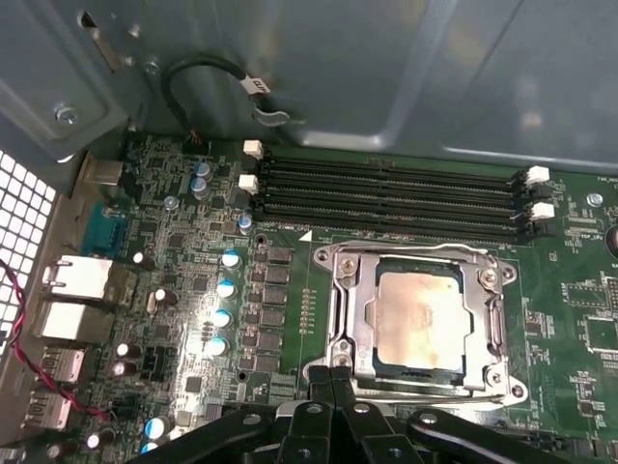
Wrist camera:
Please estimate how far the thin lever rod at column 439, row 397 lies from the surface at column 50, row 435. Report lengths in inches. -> I'd say 6.6 in.
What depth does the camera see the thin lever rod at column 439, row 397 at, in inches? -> Somewhere near 6.7 in.
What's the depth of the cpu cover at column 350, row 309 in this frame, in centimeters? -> Roughly 18.0 cm.
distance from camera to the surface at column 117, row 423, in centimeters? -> About 16.6 cm.
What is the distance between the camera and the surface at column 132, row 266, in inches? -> 7.5 in, roughly.
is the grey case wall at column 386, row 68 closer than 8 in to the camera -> yes
